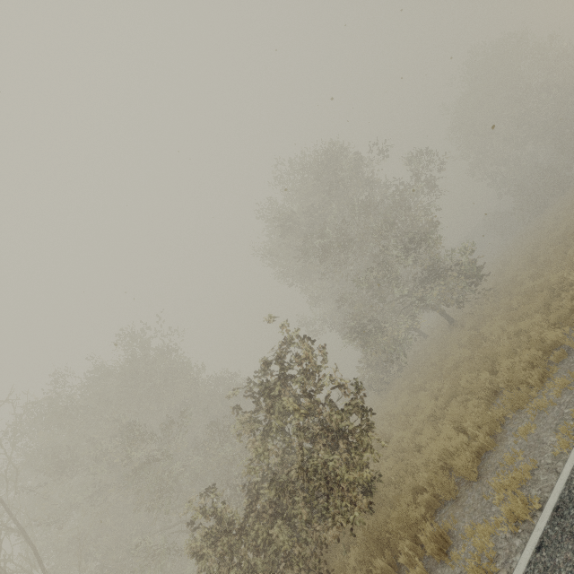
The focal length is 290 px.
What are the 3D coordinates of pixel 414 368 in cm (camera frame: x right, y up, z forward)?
(869, -552, 1952)

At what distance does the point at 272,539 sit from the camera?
7.42m

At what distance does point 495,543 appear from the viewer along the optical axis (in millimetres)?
4469

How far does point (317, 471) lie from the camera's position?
745 centimetres

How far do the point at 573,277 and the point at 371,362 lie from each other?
16006mm

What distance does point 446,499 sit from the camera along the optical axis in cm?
599

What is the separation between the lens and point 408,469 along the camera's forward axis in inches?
331

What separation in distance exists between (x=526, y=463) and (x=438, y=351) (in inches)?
583

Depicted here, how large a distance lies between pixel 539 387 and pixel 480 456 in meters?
2.14

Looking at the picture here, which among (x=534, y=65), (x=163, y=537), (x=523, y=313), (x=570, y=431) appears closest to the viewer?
(x=570, y=431)

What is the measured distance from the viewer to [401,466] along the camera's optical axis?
833 centimetres

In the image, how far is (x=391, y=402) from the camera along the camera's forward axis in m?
17.9

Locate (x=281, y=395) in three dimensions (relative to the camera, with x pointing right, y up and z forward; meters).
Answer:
(-0.17, -3.09, 8.20)

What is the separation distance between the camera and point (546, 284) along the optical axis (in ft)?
35.6

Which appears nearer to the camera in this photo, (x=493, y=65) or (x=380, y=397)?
(x=380, y=397)

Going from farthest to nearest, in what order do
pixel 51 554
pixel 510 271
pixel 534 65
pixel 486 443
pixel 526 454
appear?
pixel 534 65 > pixel 510 271 > pixel 51 554 > pixel 486 443 > pixel 526 454

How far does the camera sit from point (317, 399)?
7.63m

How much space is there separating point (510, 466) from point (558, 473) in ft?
3.81

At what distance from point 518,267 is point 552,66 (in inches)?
1013

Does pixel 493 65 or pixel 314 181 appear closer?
pixel 314 181

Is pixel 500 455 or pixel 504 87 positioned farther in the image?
pixel 504 87
